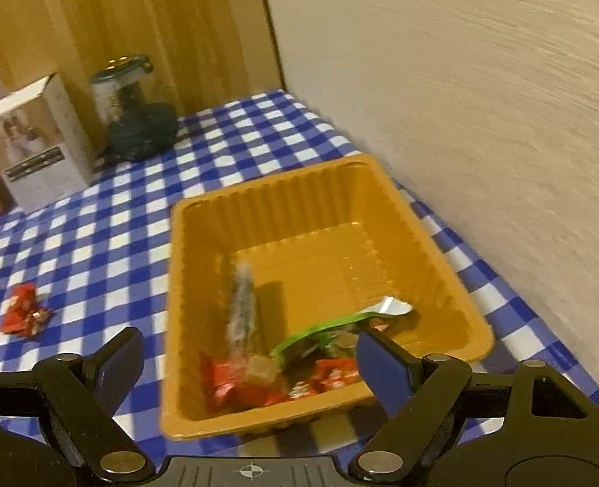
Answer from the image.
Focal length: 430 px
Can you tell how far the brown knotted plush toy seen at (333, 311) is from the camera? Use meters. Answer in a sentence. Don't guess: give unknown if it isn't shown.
unknown

